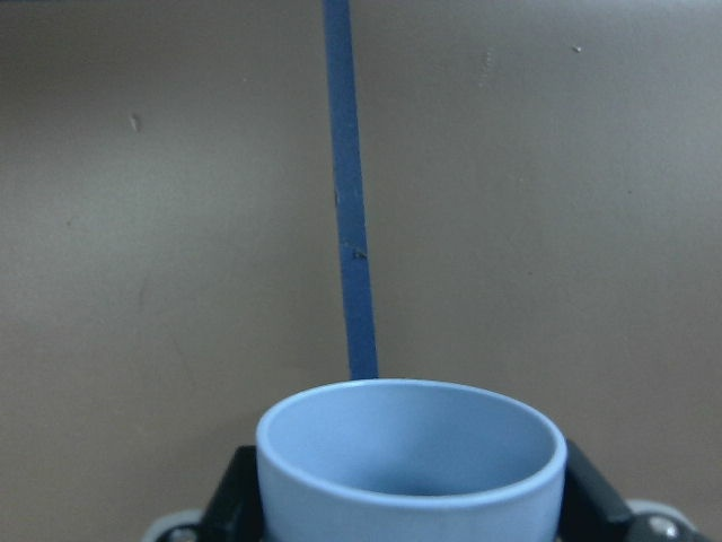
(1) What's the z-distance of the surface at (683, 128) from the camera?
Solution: The surface at (683, 128) sits about 8.2 inches away.
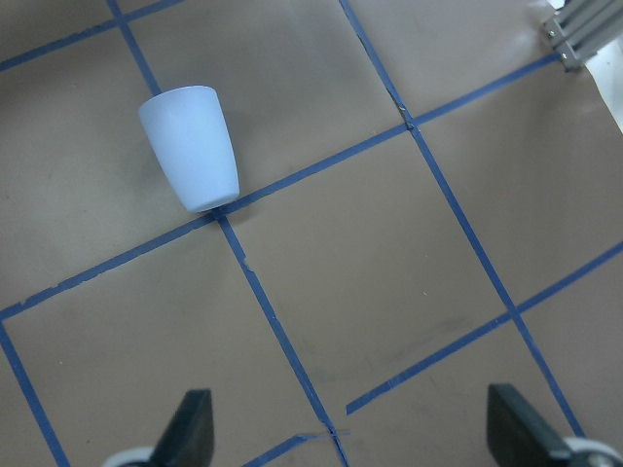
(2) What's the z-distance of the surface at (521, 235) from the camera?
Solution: The surface at (521, 235) sits about 20.3 inches away.
